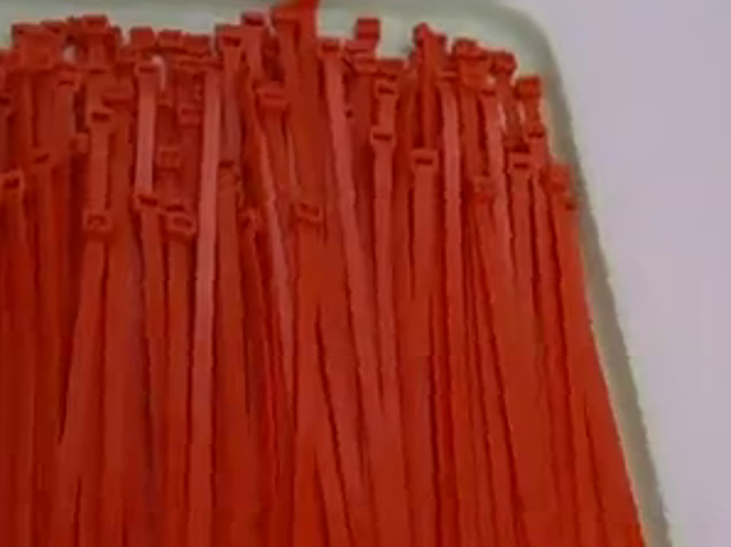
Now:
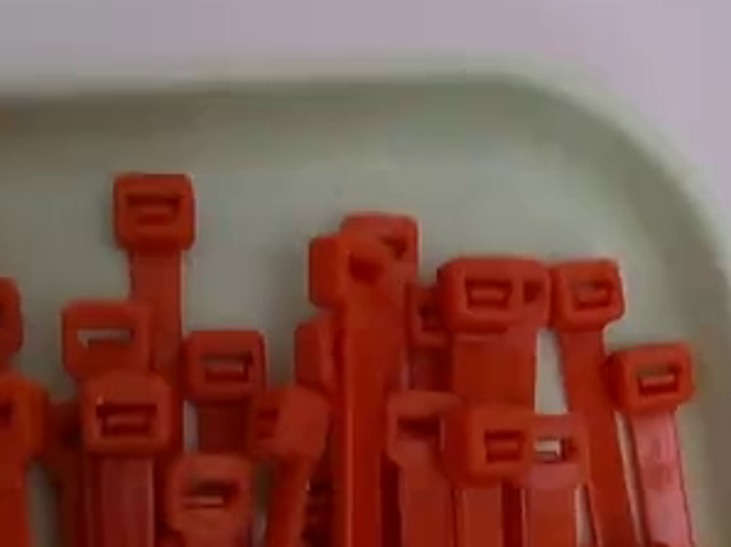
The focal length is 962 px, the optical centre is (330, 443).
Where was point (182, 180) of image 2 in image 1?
[371, 15]
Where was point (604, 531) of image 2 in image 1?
[511, 126]
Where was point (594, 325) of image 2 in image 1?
[506, 66]
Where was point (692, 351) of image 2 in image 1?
[541, 80]
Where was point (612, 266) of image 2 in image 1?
[511, 50]
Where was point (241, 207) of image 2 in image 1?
[389, 27]
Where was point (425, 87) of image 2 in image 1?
out of view
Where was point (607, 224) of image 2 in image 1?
[510, 42]
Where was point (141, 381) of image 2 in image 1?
[364, 52]
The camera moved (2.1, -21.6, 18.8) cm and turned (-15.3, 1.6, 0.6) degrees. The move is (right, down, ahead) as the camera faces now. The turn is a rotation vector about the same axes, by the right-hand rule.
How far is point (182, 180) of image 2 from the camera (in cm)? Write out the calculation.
Match in image 1: (371, 15)
Lens distortion: small
Corrected for the turn = (371, 15) rotated by (15.3, -1.6, -0.6) degrees = (342, -344)
Disparity in y = -344 - 180 = -524 px
Pixels from centre = -344 - 443 = -787 px
Depth = (focal length * move down - pixels from centre * move ahead) / disparity = (962 * (-21.6) - (-787) * 18.8) / (-524) = (-20779.2 - (-14795.6)) / (-524) = -5983.6 / (-524) = 11.4 cm
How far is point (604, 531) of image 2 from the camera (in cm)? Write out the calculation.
Match in image 1: (511, 126)
Lens distortion: small
Corrected for the turn = (511, 126) rotated by (15.3, -1.6, -0.6) degrees = (501, -194)
Disparity in y = -194 - 531 = -725 px
Pixels from centre = -194 - 443 = -637 px
Depth = (focal length * move down - pixels from centre * move ahead) / disparity = (962 * (-21.6) - (-637) * 18.8) / (-725) = (-20779.2 - (-11975.6)) / (-725) = -8803.6 / (-725) = 12.1 cm
